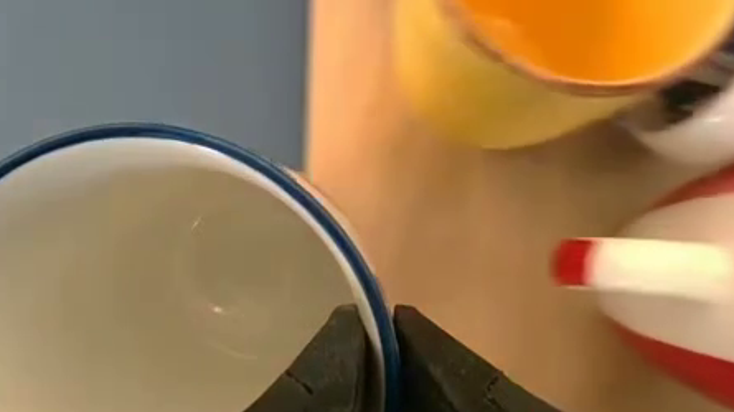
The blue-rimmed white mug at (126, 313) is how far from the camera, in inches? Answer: It's roughly 5.2 inches from the lens.
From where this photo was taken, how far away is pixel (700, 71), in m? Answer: Around 0.182 metres.
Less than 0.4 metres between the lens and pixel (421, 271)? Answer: yes
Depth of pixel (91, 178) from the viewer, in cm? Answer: Estimated at 10.7 centimetres.
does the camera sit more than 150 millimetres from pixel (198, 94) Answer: yes
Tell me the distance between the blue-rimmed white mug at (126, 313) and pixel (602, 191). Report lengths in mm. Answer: That's roughly 195 millimetres.
